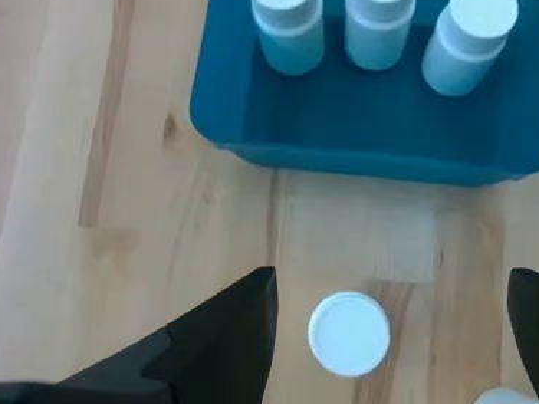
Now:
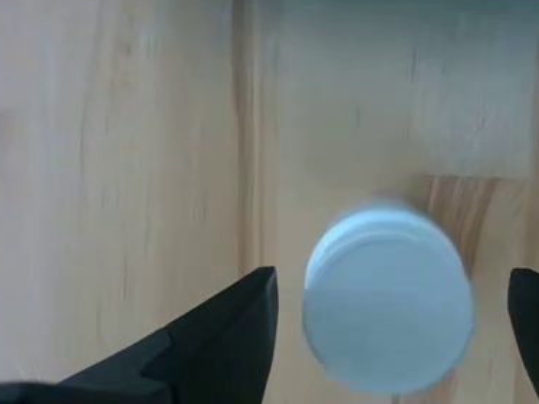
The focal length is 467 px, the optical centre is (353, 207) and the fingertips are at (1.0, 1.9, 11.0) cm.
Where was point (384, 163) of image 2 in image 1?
[350, 272]
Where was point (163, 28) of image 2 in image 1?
[230, 190]
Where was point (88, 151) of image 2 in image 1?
[178, 257]
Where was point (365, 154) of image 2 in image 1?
[340, 266]
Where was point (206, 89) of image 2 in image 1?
[251, 225]
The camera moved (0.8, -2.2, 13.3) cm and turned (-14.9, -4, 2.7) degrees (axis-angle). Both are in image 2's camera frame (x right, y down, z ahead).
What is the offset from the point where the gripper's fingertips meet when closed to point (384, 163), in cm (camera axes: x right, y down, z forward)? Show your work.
In image 1: (350, 272)
Lens distortion: small
Without the rotation = (350, 272) rotated by (14.9, 4, -2.7) degrees = (383, 149)
Parallax in y = 149 − 163 = -14 px
Pixels from centre = 149 − 207 = -58 px
Depth = (focal length × move down − pixels from centre × move ahead) ÷ parallax = (467 × (-2.2) − (-58) × 13.3) ÷ (-14) = (-1027.4 − (-771.4)) ÷ (-14) = -256 ÷ (-14) = 18.3 cm
Right of the camera = (x − centre x) × depth ÷ focal length = (384 − 353) × 18.3 ÷ 467 = 1.2 cm
Down from the camera = (y − centre y) × depth ÷ focal length = (163 − 207) × 18.3 ÷ 467 = -1.7 cm
Offset = (right, down, depth) − fingertips = (1.2, -1.7, 18.3) − (1.0, 1.9, 11.0) = (0.2, -3.6, 7.3) cm
Is that point where the fingertips would close? no
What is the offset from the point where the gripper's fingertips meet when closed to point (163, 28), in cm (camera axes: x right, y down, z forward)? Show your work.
In image 1: (230, 190)
Lens distortion: small
Without the rotation = (230, 190) rotated by (14.9, 4, -2.7) degrees = (256, 71)
Parallax in x = 256 − 163 = 93 px
Pixels from centre = 256 − 353 = -97 px
Depth = (focal length × move right − pixels from centre × move ahead) ÷ parallax = (467 × 0.8 − (-97) × 13.3) ÷ 93 = (373.6 − (-1290.1)) ÷ 93 = 1663.7 ÷ 93 = 17.9 cm
Right of the camera = (x − centre x) × depth ÷ focal length = (163 − 353) × 17.9 ÷ 467 = -7.3 cm
Down from the camera = (y − centre y) × depth ÷ focal length = (28 − 207) × 17.9 ÷ 467 = -6.9 cm
Offset = (right, down, depth) − fingertips = (-7.3, -6.9, 17.9) − (1.0, 1.9, 11.0) = (-8.3, -8.8, 6.9) cm
Is that point where the fingertips would close? no
